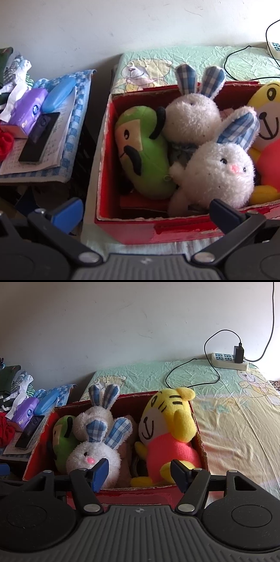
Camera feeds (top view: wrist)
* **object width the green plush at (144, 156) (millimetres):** 65
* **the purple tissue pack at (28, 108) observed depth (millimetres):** 447
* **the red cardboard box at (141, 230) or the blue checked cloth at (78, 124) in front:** red cardboard box
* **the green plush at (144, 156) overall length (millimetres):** 123
